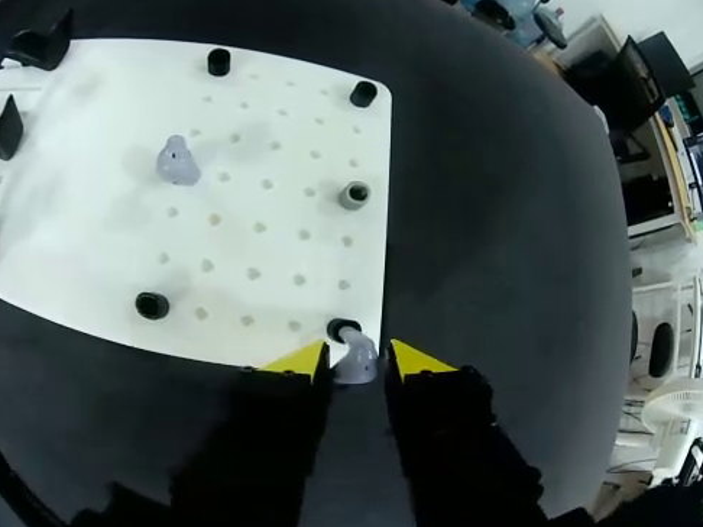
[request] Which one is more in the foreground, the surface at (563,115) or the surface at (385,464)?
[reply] the surface at (385,464)
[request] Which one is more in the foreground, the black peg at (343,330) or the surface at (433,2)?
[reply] the black peg at (343,330)
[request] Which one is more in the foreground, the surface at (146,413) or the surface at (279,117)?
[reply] the surface at (146,413)
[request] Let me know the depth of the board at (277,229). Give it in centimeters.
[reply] 13.1 centimetres
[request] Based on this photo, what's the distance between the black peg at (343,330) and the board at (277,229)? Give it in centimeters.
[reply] 5.2 centimetres
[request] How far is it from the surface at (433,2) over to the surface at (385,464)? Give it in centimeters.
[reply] 36.9 centimetres
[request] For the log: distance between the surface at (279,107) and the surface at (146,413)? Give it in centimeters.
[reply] 16.0 centimetres
